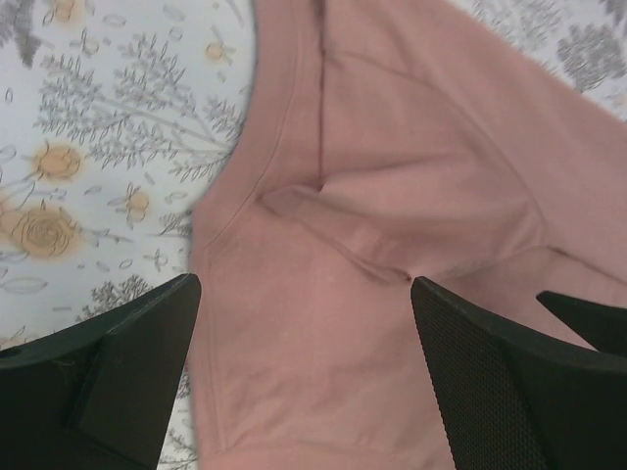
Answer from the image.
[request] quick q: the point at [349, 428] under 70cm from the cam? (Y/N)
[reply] Y
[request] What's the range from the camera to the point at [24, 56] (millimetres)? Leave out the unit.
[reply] 197
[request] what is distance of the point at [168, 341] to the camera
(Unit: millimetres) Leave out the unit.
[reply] 120
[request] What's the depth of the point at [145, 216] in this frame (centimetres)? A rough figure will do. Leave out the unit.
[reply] 22
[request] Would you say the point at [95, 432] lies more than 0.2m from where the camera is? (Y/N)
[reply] N
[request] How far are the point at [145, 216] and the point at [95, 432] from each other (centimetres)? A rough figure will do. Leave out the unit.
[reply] 16
